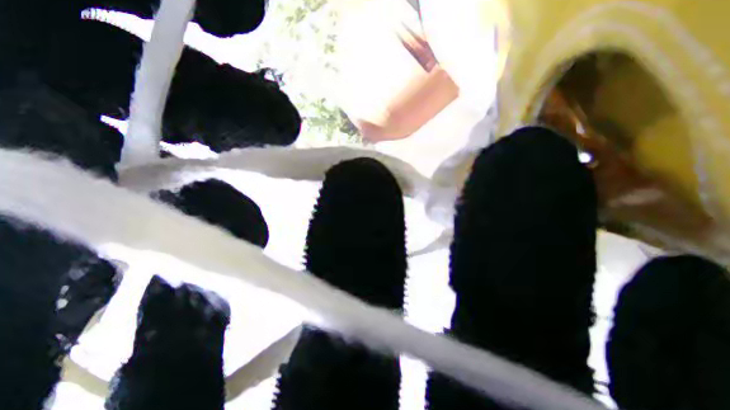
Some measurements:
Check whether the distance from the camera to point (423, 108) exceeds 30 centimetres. Yes
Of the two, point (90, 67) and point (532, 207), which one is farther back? Point (90, 67), it's more distant.
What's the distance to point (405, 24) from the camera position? It's roughly 58.4 centimetres from the lens.
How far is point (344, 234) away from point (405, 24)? My estimate is 51.0 centimetres.
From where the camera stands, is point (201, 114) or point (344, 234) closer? It looks like point (344, 234) is nearer.
